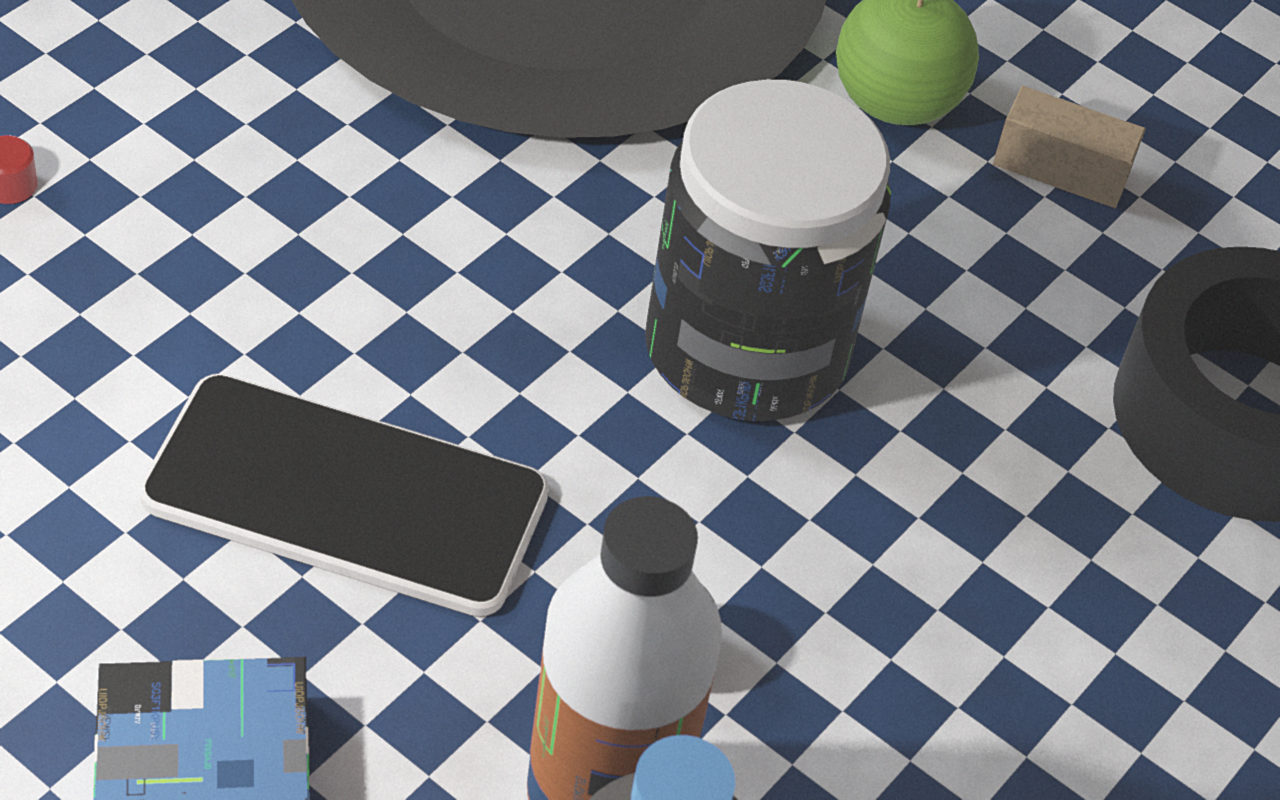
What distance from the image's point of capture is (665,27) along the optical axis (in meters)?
1.167

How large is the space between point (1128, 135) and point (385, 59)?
0.342 metres

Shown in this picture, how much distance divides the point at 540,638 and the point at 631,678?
0.163m

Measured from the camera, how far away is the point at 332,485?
3.180ft

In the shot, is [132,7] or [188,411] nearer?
[188,411]

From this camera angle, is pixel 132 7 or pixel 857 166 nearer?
pixel 857 166

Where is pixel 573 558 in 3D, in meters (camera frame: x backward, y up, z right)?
(-0.969, -0.063, -0.026)

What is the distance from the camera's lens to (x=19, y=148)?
1.051 m

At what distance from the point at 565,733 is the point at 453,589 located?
14.0 centimetres

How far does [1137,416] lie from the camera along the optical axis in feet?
3.352

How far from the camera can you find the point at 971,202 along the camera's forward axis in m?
1.118

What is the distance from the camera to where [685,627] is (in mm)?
784

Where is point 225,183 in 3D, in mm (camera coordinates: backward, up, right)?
(-1079, 96, -183)

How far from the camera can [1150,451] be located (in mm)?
1020

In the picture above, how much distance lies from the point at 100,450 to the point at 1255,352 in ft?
1.635

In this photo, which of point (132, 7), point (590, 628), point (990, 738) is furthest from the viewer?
point (132, 7)

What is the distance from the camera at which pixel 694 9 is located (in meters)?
1.177
